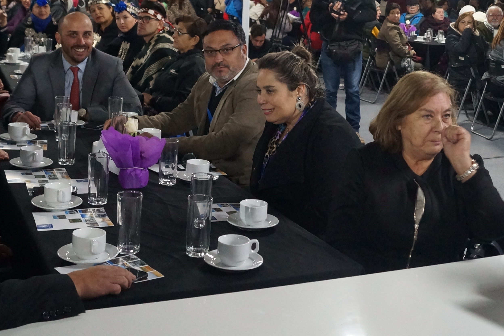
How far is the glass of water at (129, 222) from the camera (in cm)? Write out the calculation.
Endpoints: (129, 190), (126, 254)
Actual size ≈ 16.0 cm
Size in the image = √((129 - 126)² + (254 - 190)²) = 64 px
Focal length ≈ 740 px
Depth = focal length · actual size / size in the image = 740 · 16.0 / 64 = 185.0 cm
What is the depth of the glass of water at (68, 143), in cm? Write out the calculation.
Endpoints: (67, 121), (66, 165)
Actual size ≈ 15.7 cm
Size in the image = √((67 - 66)² + (165 - 121)²) = 44 px
Depth = focal length · actual size / size in the image = 740 · 15.7 / 44 = 264.0 cm
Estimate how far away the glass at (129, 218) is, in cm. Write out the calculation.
Endpoints: (129, 190), (129, 254)
Actual size ≈ 16.0 cm
Size in the image = 254 - 190 = 64 px
Depth = focal length · actual size / size in the image = 740 · 16.0 / 64 = 185.0 cm
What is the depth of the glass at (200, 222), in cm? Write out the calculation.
Endpoints: (200, 194), (197, 258)
Actual size ≈ 16.0 cm
Size in the image = √((200 - 197)² + (258 - 194)²) = 64 px
Depth = focal length · actual size / size in the image = 740 · 16.0 / 64 = 185.0 cm
